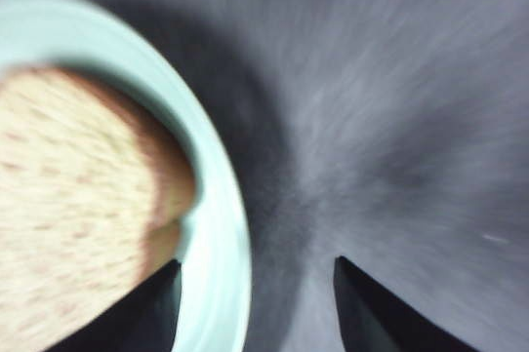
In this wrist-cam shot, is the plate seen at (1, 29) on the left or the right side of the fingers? Measured against the claw, the plate seen at (1, 29) lies left.
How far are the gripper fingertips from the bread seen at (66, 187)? The bread seen at (66, 187) is located 9 centimeters from the end effector's fingertips.
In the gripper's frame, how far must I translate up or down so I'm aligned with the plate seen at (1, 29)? In gripper coordinates, the vertical correction needed to align with the plate seen at (1, 29) is 6 centimeters up.
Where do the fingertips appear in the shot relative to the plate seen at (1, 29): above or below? The fingertips appear below the plate seen at (1, 29) in the shot.
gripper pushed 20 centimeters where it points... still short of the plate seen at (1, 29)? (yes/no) No.
